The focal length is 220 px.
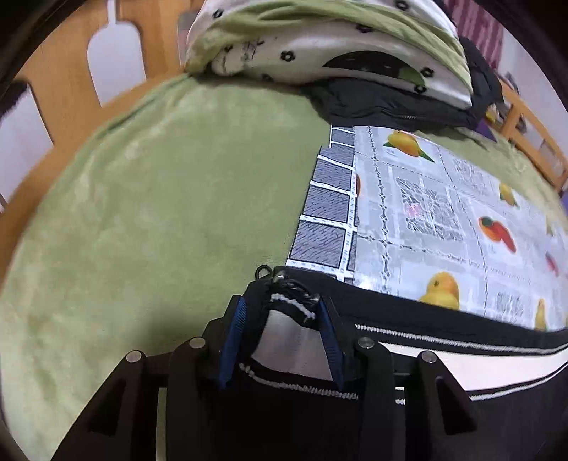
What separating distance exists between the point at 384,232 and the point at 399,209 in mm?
37

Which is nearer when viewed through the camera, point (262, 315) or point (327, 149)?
point (262, 315)

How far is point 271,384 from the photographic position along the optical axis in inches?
3.65

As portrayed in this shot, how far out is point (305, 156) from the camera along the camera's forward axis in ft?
0.687

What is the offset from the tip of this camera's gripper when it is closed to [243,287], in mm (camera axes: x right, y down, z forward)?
(-23, -9, 3)

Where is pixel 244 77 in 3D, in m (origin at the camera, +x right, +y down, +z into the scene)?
(-0.078, -0.361, 0.359)

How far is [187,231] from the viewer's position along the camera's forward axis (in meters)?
0.155

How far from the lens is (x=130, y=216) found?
160mm

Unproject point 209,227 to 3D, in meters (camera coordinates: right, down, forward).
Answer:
(-0.053, -0.014, 0.158)

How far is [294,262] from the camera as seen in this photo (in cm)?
14.4

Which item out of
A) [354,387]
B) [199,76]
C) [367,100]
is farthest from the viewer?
[199,76]

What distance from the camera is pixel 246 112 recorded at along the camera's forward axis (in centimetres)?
27.0

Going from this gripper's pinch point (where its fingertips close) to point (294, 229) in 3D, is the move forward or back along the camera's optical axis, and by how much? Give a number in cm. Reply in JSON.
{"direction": "forward", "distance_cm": 2.8}

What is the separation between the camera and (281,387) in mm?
92

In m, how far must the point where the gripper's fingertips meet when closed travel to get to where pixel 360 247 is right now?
0.071

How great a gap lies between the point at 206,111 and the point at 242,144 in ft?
0.428

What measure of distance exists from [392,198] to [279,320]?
154 millimetres

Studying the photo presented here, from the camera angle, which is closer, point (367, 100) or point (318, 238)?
point (318, 238)

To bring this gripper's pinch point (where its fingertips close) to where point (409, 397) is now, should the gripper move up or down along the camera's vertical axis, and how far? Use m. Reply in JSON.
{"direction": "down", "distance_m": 0.023}

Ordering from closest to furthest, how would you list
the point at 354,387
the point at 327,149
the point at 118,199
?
the point at 354,387
the point at 118,199
the point at 327,149

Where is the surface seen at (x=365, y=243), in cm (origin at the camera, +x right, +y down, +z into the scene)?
(6.3, -0.2, 15.4)

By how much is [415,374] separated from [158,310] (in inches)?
5.66

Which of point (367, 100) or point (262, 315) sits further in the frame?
point (367, 100)

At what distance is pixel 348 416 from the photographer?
84 mm

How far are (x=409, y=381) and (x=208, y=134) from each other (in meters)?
0.292

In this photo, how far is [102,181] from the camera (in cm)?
18.5

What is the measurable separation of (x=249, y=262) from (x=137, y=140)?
0.844 ft
